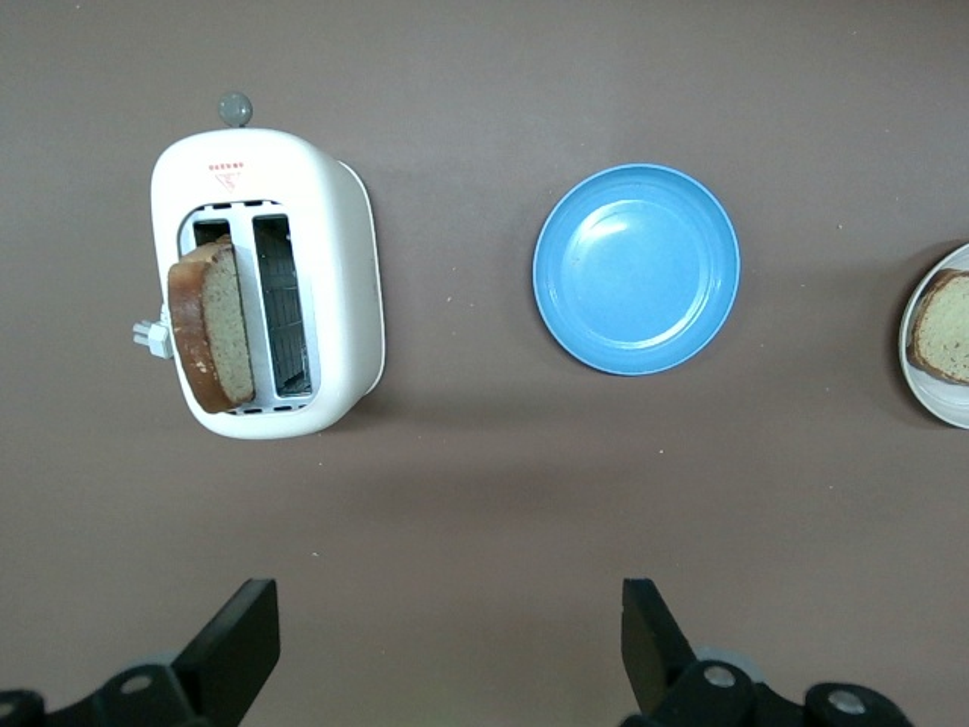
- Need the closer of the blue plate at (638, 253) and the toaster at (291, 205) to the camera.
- The toaster
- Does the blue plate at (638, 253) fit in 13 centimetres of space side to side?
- No
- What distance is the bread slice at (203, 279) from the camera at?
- 35.3 centimetres
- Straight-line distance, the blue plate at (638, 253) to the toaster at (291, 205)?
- 32.5 centimetres
